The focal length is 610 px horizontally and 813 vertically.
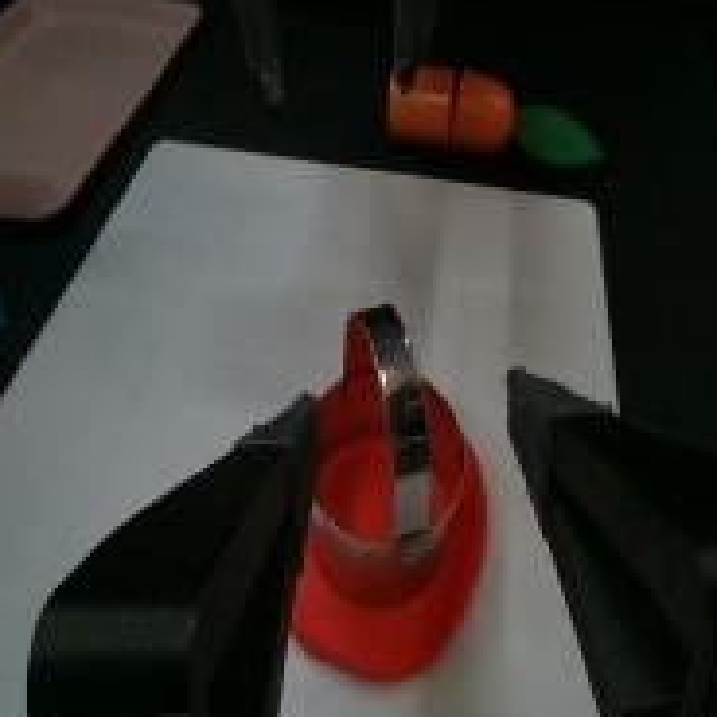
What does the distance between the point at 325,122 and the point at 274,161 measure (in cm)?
4.7

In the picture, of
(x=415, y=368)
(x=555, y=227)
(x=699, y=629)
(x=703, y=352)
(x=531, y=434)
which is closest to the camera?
(x=699, y=629)

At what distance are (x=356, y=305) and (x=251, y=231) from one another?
0.073m

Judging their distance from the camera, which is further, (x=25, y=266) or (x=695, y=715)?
(x=25, y=266)

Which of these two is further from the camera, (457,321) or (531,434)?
(457,321)

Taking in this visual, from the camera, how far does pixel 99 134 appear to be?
0.388 metres

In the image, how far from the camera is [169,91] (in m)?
0.422

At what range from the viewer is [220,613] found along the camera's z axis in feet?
0.264

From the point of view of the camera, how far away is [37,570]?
23.4 centimetres

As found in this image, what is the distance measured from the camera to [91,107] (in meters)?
0.408

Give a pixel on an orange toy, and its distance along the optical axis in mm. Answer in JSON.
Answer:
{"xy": [450, 103], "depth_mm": 354}

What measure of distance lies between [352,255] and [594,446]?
23.2 centimetres

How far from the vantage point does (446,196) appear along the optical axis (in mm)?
348

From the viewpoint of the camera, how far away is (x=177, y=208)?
1.142 ft

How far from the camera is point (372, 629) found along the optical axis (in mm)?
210

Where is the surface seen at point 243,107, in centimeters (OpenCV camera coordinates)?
(-7.7, -12.6, 40.8)

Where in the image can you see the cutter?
[379,450]

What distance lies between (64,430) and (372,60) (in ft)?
0.940

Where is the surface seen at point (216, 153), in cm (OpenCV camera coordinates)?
(-8.7, -9.4, 37.7)
